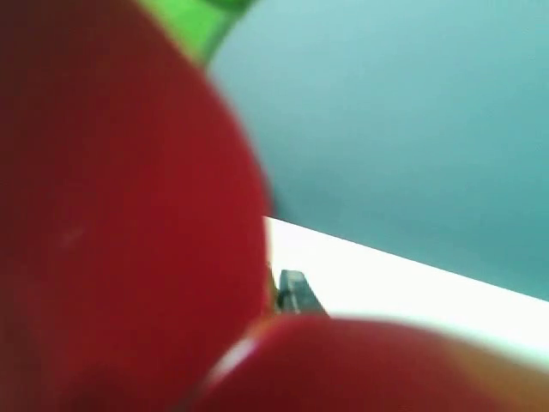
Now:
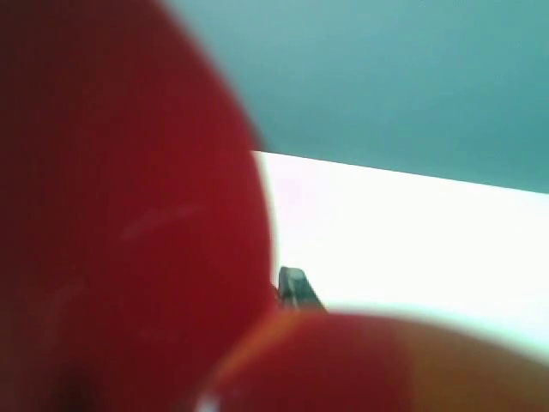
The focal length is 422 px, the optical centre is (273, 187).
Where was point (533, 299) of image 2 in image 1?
out of view
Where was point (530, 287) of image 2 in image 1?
out of view
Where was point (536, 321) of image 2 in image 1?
out of view
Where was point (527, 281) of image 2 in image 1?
out of view
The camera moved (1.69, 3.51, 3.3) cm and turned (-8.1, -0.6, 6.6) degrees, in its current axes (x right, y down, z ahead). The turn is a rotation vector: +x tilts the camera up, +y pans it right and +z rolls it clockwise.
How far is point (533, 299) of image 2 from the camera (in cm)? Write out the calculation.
Same point in image 1: out of view, so can't triangulate
Depth by eye ≈ 25.4 cm
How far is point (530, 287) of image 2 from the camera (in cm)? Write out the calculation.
Same point in image 1: out of view, so can't triangulate
Depth by eye ≈ 25.8 cm
